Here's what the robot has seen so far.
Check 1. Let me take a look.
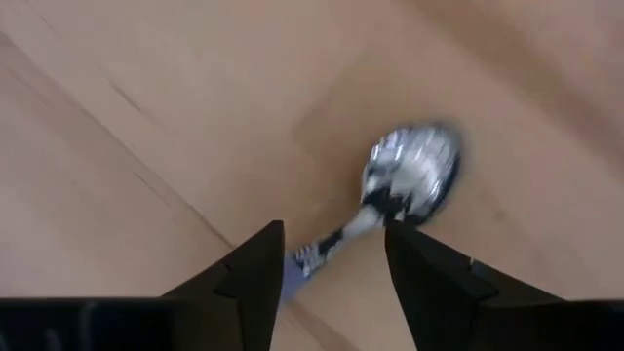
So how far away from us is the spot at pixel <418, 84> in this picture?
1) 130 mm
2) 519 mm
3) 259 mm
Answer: 1) 130 mm
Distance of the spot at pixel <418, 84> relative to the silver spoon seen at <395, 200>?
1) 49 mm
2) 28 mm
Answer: 1) 49 mm
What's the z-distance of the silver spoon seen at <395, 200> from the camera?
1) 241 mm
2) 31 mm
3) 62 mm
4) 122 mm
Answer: 4) 122 mm
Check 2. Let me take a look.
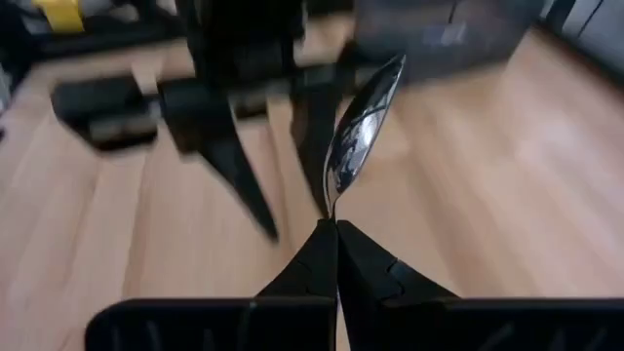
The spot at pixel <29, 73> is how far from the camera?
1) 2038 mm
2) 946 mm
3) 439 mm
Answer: 3) 439 mm
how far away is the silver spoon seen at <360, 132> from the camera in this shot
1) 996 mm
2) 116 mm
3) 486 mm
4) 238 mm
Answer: 2) 116 mm
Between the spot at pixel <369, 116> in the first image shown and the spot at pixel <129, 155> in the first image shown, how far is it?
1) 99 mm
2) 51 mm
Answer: 1) 99 mm
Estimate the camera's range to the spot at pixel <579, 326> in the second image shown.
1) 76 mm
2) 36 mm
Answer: 2) 36 mm
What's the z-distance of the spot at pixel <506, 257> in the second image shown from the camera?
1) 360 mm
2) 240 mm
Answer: 2) 240 mm
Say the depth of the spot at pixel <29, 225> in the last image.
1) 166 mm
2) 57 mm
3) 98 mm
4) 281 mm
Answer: 4) 281 mm
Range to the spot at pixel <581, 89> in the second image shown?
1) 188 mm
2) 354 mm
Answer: 2) 354 mm
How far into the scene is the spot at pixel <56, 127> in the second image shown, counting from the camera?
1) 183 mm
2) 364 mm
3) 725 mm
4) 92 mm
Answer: 2) 364 mm
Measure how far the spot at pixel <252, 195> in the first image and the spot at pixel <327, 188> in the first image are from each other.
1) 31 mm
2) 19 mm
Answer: 1) 31 mm
